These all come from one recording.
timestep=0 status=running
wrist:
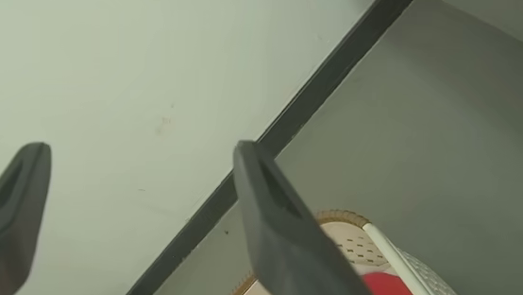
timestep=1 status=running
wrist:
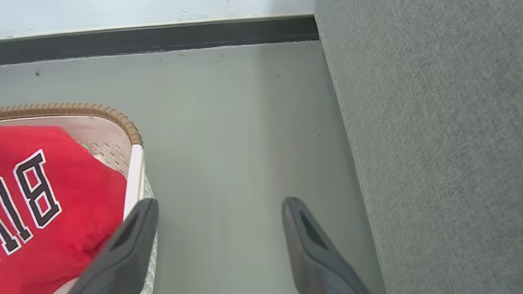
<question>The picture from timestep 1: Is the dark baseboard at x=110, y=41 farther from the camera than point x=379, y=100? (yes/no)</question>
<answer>yes</answer>
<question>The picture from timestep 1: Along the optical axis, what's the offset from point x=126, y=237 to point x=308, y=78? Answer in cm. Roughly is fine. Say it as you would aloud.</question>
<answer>forty-three centimetres</answer>
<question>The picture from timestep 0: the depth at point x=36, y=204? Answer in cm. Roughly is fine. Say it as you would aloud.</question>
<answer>nine centimetres</answer>
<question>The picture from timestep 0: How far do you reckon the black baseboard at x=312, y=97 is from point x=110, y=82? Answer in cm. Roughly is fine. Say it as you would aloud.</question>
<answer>thirty-one centimetres</answer>
